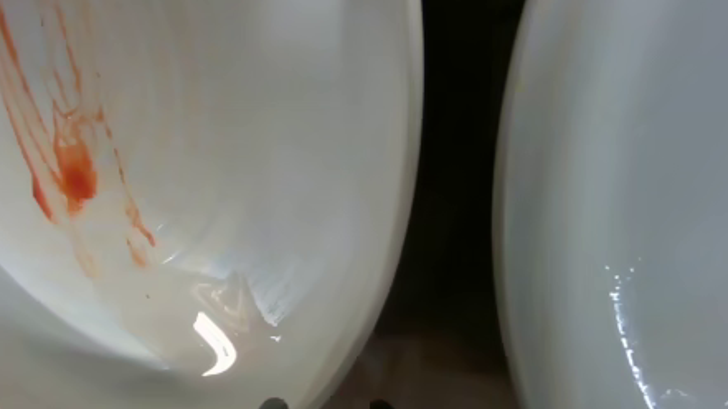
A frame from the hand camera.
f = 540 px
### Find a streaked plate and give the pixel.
(184, 231)

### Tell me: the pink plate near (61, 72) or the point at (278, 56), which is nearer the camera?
not found

